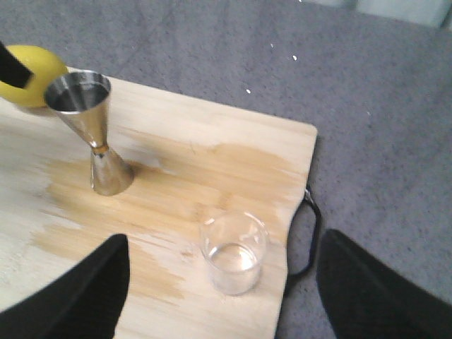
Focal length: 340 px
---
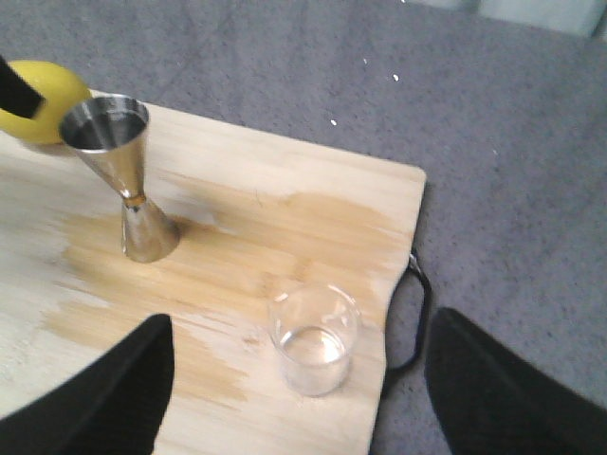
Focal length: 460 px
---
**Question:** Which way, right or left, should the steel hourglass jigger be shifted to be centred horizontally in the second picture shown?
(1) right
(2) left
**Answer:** 1

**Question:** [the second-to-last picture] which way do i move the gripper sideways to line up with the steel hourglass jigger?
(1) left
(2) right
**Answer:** 1

